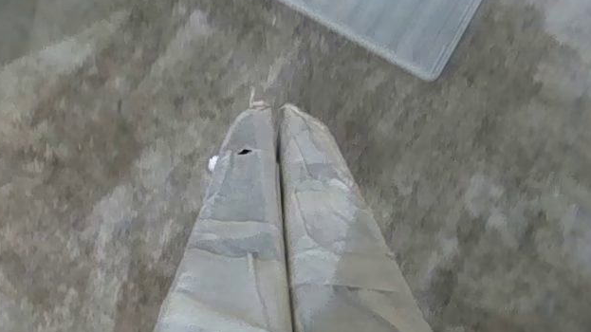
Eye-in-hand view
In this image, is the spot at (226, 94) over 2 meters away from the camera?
no
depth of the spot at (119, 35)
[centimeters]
around 74.8 centimeters
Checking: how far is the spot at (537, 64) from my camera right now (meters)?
around 0.828 meters
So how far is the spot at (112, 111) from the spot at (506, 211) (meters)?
around 0.476 meters
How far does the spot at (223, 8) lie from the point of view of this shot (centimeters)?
around 78.5 centimeters
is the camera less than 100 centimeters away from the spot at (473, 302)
yes
